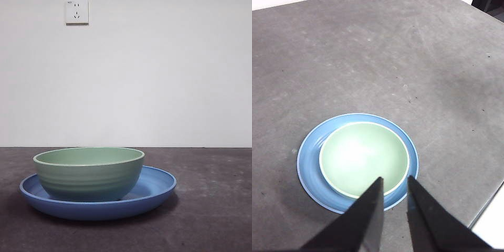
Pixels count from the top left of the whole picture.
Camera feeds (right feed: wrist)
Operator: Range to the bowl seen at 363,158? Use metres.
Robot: 0.423 metres
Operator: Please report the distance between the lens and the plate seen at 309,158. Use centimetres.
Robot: 41.1 centimetres
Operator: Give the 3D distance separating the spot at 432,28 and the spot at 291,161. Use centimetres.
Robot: 64.1 centimetres
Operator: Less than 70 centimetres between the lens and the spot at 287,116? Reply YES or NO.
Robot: YES
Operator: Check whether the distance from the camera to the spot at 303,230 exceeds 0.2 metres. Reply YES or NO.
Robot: YES
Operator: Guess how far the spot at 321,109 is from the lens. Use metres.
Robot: 0.500 metres
